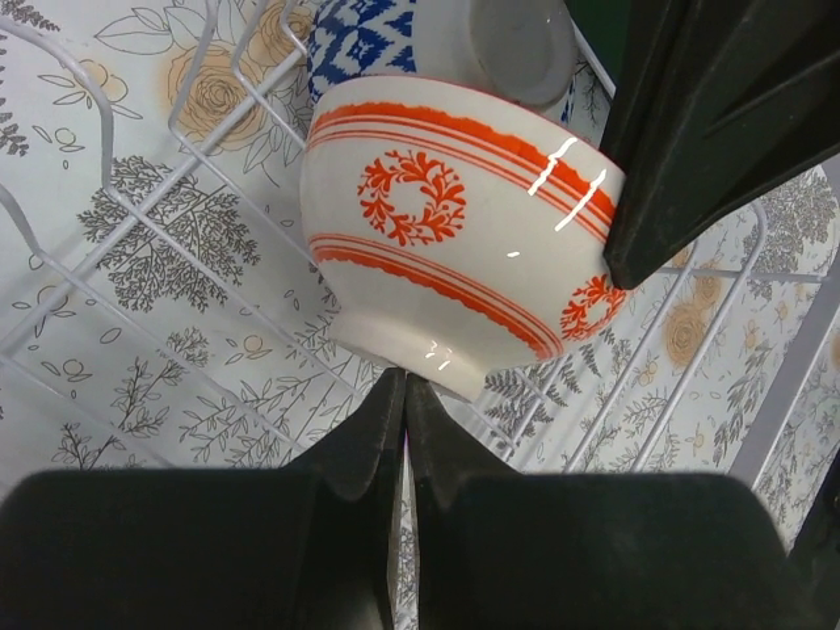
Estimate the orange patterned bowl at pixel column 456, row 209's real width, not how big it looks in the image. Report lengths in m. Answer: 0.089 meters
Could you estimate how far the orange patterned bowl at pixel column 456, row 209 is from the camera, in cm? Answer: 11.3 centimeters
